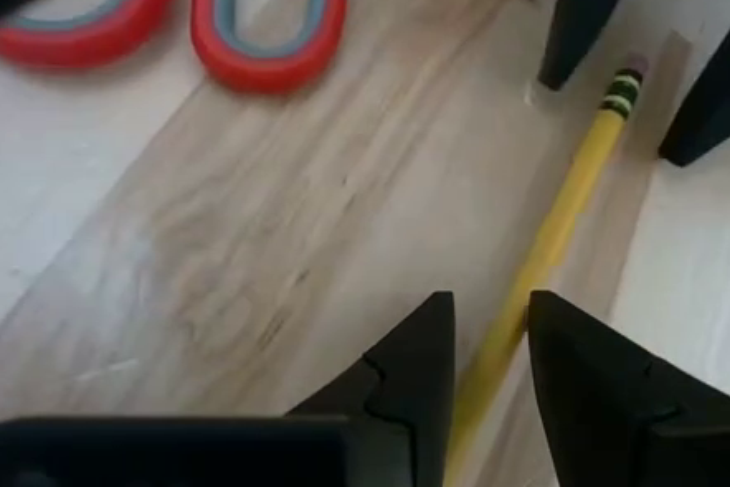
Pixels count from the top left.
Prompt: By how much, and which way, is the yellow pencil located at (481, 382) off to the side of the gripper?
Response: From here, 0.3 centimetres left.

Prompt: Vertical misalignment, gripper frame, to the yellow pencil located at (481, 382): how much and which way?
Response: The yellow pencil located at (481, 382) is 1.1 centimetres down.

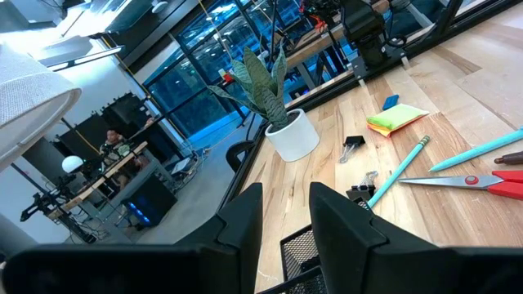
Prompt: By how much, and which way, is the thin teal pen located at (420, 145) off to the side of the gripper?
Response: From here, 20.6 centimetres right.

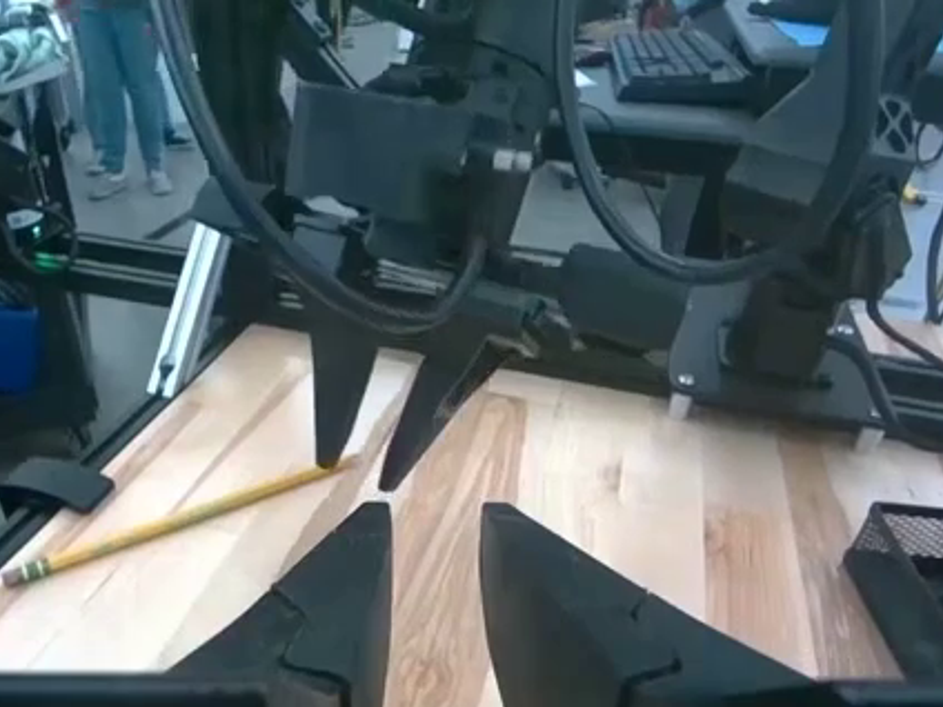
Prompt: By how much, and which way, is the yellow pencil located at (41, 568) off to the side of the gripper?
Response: From here, 16.6 centimetres left.

